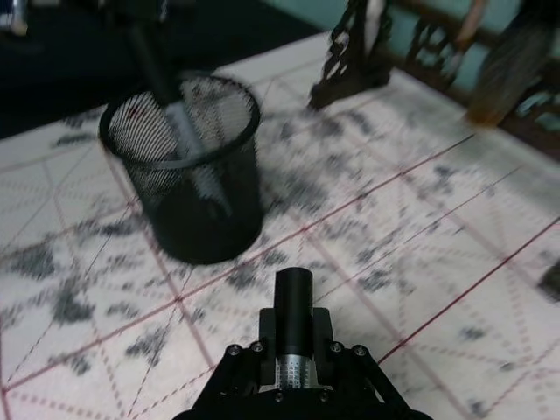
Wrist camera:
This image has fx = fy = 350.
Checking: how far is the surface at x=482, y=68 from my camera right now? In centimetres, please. 21.8
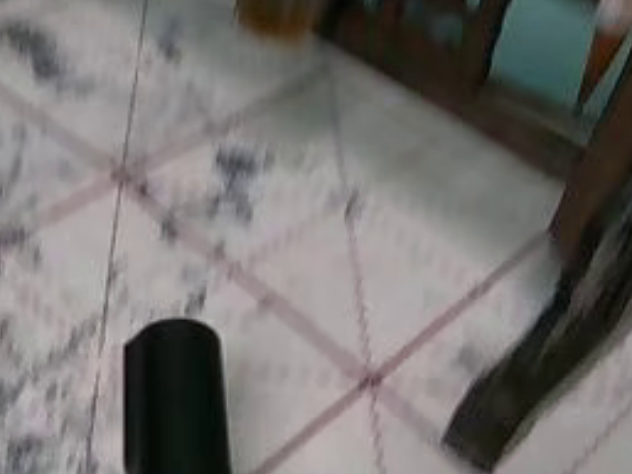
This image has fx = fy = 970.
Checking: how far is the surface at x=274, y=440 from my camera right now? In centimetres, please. 23.0
